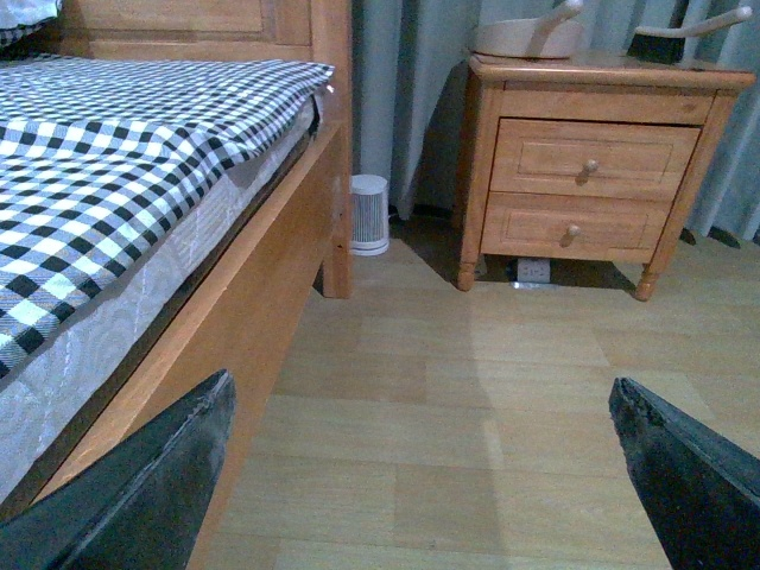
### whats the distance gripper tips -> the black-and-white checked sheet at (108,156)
35.4 cm

